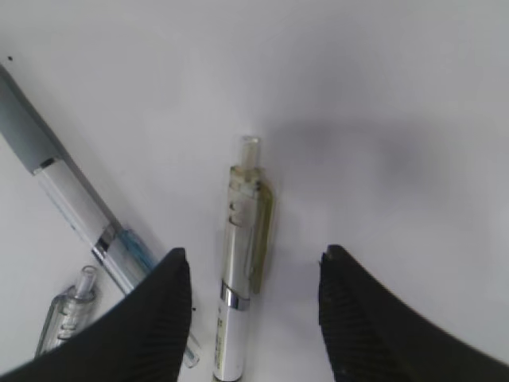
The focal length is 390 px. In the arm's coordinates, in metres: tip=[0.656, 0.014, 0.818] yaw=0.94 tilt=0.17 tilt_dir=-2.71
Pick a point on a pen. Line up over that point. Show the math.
Pen: pixel (250, 194)
Spot straight below the gripper: (260, 225)
Gap right in the picture ~ -0.004 m
Gap up in the picture ~ 0.011 m
Picture right, in the arm's axes = (cos(yaw), sin(yaw)) = (cos(0.94), sin(0.94)) = (0.590, 0.808)
Picture up, in the arm's axes = (-sin(yaw), cos(yaw)) = (-0.808, 0.590)
Move = gap right * picture right + gap up * picture up = -0.004 * (0.590, 0.808) + 0.011 * (-0.808, 0.590) = (-0.011, 0.003) m
Goal = tip + move = (0.656, 0.014) + (-0.011, 0.003) = (0.645, 0.017) m
Length of the move = sqrt((-0.011)**2 + 0.003**2) = 0.011 m
Lined up to begin with (within 0.02 m)? 0.011 < 0.02, so yes
